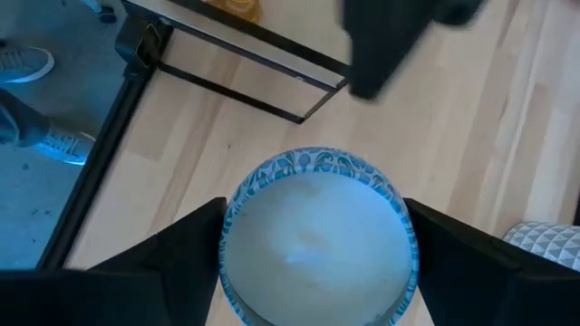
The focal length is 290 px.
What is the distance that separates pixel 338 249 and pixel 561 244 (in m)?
0.48

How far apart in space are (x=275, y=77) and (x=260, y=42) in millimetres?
184

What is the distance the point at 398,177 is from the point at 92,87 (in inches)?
46.43

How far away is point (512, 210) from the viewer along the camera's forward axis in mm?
481

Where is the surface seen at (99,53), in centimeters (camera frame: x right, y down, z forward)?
(-73.4, -41.9, 112.7)

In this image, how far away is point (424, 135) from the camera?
0.46m

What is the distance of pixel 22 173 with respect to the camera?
1.08 metres

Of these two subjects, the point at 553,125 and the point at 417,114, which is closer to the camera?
the point at 417,114

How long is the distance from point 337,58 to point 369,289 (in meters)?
0.23

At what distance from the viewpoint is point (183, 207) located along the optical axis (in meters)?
0.38

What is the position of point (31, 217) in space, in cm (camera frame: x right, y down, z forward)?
(-94.9, 20.7, 107.3)

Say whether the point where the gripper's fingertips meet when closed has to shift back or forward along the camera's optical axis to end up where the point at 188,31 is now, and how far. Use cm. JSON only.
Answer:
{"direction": "forward", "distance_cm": 15.2}

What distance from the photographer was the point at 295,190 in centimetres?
8.1

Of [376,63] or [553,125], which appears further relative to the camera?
[553,125]

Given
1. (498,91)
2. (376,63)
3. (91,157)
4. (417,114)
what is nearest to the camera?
(376,63)

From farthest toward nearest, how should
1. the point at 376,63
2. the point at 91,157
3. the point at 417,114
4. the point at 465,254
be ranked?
the point at 417,114
the point at 91,157
the point at 376,63
the point at 465,254

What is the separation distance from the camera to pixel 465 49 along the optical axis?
48.3 centimetres

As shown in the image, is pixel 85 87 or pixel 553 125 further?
pixel 85 87

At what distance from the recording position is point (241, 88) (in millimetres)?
406

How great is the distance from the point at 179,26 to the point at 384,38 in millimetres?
215

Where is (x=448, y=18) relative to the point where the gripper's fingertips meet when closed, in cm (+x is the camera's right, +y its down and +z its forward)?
(7.9, -9.9, 5.4)

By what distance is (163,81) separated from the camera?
1.266 feet

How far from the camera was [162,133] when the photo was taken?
381 millimetres

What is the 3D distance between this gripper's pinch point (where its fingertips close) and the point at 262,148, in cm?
30.2

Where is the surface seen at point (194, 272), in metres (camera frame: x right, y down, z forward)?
(-0.024, 0.028, 0.075)

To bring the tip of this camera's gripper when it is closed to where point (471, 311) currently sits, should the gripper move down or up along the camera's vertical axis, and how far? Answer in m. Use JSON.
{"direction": "down", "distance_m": 0.017}

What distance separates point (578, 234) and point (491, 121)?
0.20 metres
